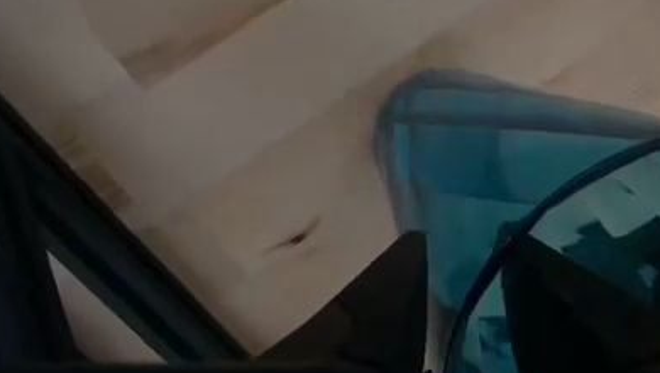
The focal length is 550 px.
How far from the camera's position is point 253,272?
0.901 ft

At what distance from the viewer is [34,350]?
17.1 centimetres

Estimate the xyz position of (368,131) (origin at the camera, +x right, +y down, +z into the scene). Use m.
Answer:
(0.018, -0.025, 0.253)

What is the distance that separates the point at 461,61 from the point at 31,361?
0.19 m

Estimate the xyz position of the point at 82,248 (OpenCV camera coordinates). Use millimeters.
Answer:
(-101, 25, 245)

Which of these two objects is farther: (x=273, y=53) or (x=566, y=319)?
(x=273, y=53)

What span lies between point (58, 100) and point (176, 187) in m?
0.06

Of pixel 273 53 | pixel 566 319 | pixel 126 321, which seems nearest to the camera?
pixel 566 319

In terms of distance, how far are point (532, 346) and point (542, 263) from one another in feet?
0.04

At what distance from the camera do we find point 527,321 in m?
0.08

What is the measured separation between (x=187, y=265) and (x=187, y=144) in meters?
0.06

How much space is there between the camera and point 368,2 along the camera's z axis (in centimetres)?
23.1

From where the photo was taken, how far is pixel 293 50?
23.6 cm

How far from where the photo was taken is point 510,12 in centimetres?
23.6

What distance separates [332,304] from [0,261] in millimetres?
145

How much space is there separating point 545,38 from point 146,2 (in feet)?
0.57

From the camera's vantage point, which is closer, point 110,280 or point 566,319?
point 566,319

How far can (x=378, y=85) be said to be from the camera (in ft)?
0.80

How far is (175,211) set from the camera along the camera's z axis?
259 millimetres

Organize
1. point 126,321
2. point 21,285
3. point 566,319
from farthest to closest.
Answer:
point 126,321 > point 21,285 > point 566,319

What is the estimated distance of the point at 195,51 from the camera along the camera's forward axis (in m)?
0.23

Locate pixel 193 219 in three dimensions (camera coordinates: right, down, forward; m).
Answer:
(-0.060, 0.015, 0.262)

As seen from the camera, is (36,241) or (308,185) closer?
(36,241)
